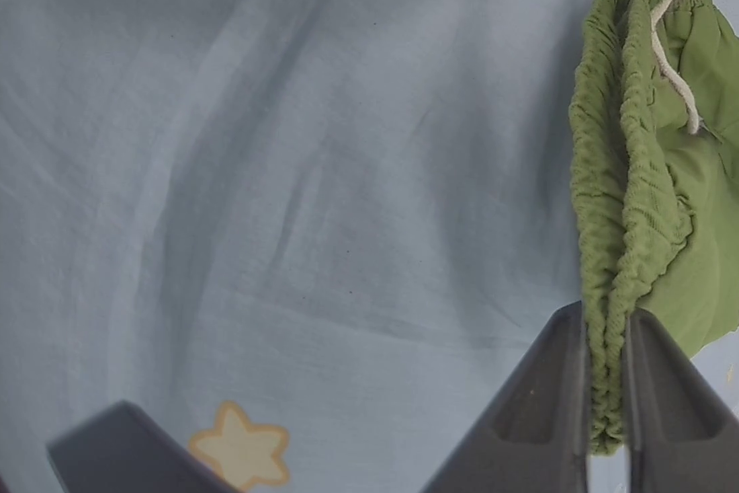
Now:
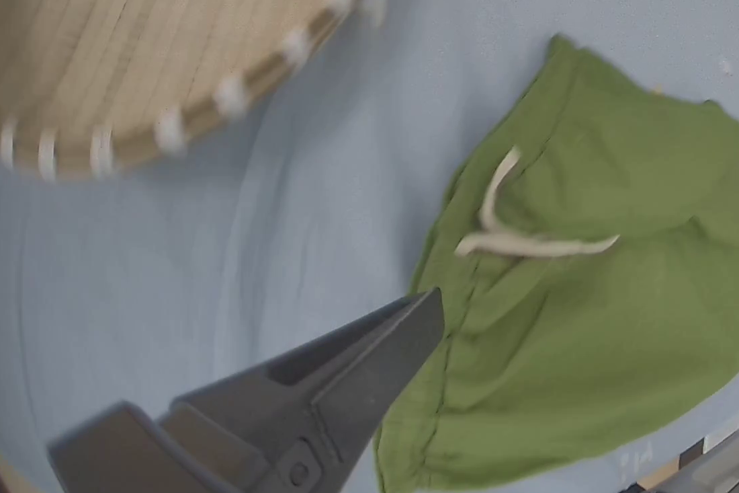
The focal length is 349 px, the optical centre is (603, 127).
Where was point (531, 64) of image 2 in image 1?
hidden
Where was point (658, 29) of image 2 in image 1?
hidden
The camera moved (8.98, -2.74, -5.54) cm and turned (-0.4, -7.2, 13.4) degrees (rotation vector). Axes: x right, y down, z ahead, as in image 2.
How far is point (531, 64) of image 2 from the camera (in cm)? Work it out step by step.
Match in image 1: hidden, so can't triangulate
Depth by eye ~ 28.8 cm
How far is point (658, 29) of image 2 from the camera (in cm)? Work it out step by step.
Match in image 1: hidden, so can't triangulate
Depth by eye ~ 45.0 cm
